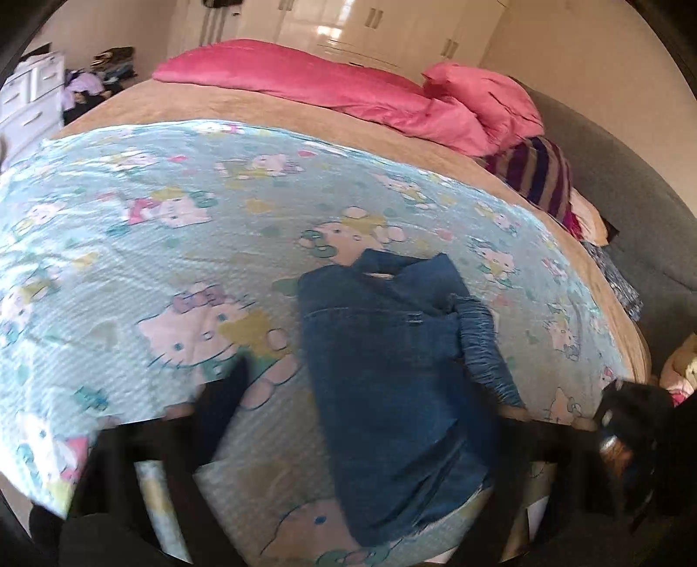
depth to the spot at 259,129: 43.1 cm
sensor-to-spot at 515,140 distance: 84.6 cm
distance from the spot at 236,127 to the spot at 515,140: 107.6 cm
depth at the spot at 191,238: 23.2 cm
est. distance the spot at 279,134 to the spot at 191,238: 32.3 cm
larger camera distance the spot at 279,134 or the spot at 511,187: the spot at 511,187
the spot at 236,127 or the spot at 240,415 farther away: the spot at 236,127
